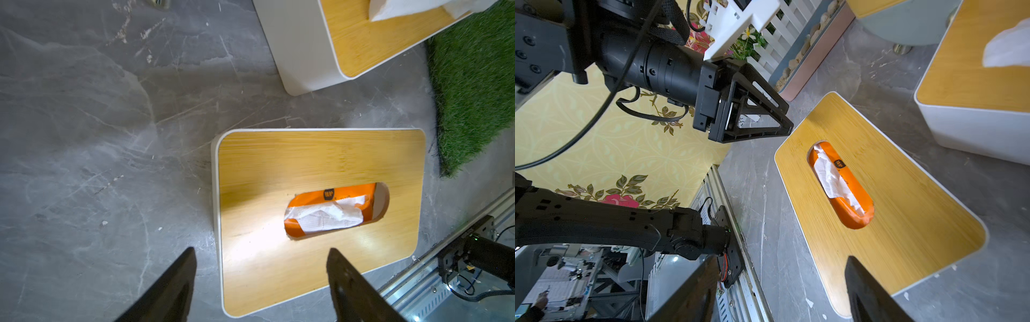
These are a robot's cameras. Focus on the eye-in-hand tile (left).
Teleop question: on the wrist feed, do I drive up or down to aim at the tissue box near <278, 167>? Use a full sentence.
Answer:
In the camera picture, the vertical way to aim at the tissue box near <278, 167> is up.
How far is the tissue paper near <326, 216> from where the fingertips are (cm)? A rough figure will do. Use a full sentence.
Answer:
The gap between the jaw tips and the tissue paper near <326, 216> is about 8 cm.
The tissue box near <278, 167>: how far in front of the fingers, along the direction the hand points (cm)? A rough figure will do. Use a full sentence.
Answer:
Moving straight along its axis, the tool tip reaches the level of the tissue box near <278, 167> after 5 cm.
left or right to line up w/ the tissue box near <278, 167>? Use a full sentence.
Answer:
Compared with the jaws, the tissue box near <278, 167> is off to the right.
